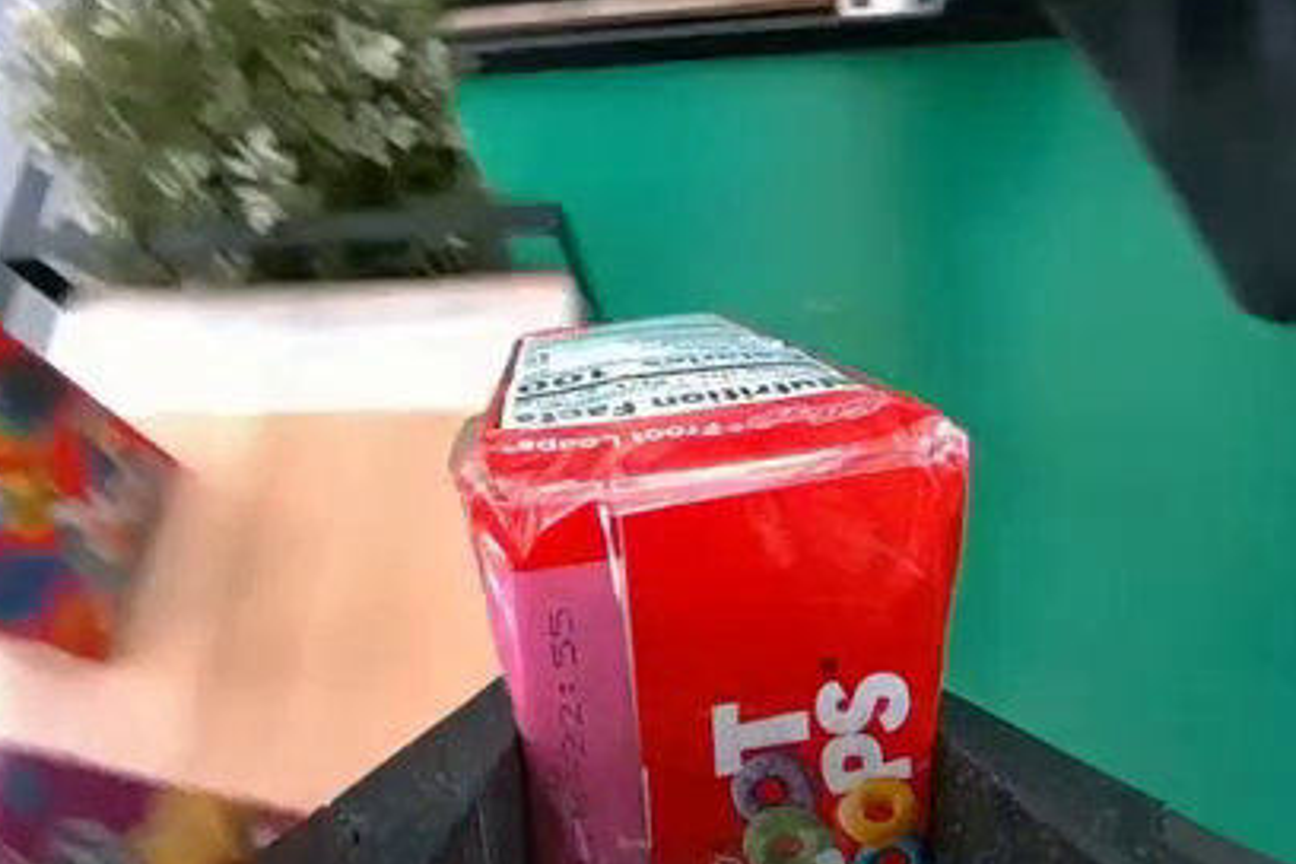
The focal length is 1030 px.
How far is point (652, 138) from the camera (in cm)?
53.4
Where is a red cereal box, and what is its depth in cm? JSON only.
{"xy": [716, 493], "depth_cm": 7.9}
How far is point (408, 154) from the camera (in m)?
0.366
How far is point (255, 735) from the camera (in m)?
0.304
